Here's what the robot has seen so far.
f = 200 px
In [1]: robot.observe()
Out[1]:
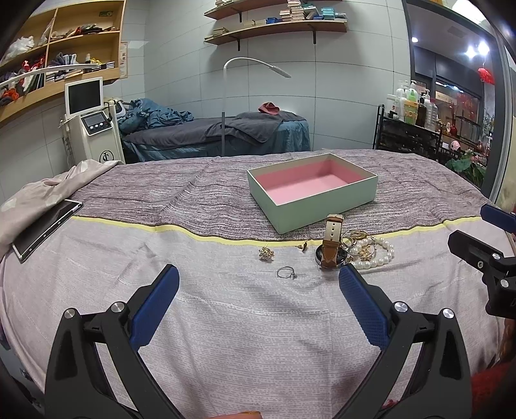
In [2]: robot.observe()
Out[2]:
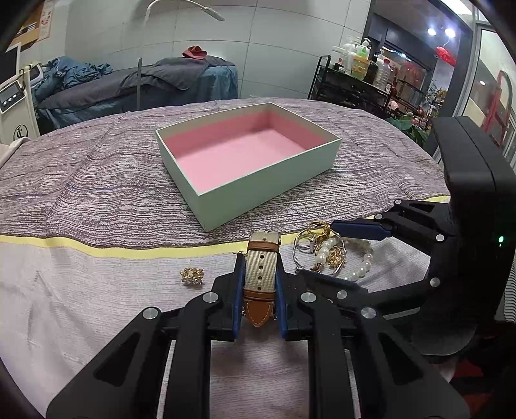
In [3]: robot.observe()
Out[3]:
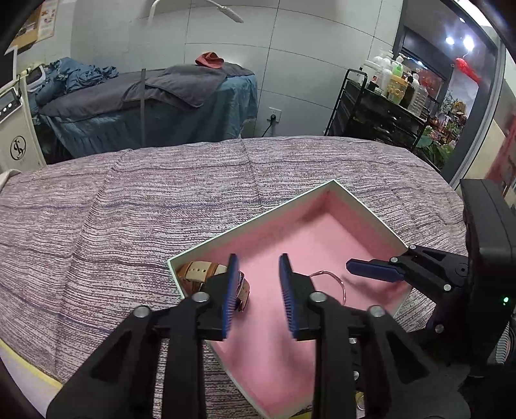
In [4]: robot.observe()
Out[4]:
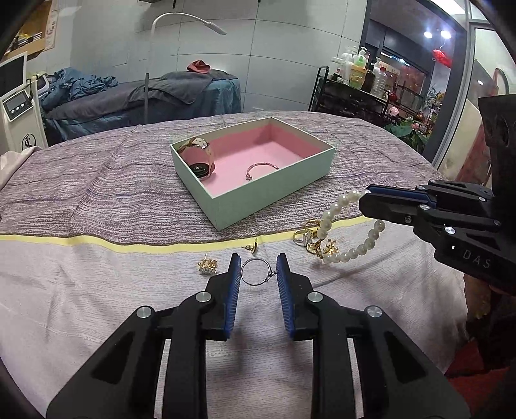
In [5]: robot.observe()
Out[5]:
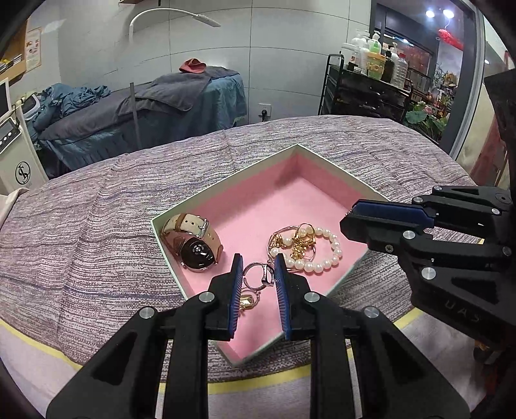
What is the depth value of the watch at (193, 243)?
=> 20 cm
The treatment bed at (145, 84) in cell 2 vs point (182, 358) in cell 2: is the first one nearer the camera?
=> no
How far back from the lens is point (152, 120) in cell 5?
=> 64 cm
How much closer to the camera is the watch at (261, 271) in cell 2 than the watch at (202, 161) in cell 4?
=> 16 cm
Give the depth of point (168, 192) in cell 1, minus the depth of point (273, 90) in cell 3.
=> -71 cm
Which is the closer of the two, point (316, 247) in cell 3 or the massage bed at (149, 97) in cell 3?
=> point (316, 247) in cell 3
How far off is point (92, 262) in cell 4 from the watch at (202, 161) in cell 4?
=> 19 cm
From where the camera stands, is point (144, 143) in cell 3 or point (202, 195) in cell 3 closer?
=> point (202, 195) in cell 3
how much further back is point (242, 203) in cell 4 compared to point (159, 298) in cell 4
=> 7 cm
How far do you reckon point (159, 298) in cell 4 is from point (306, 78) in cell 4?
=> 147 cm
